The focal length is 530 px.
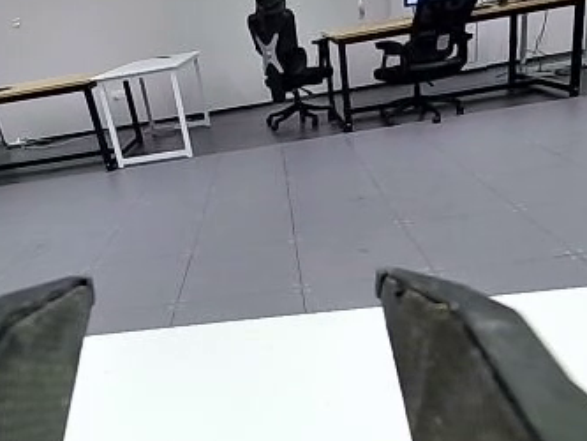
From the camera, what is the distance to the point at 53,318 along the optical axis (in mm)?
81

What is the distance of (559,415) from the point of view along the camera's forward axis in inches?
2.38

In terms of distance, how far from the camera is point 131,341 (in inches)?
16.05

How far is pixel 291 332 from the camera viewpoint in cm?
39.0

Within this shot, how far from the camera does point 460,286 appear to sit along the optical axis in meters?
0.084

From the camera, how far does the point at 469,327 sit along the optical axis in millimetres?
73

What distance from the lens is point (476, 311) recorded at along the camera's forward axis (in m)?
0.076
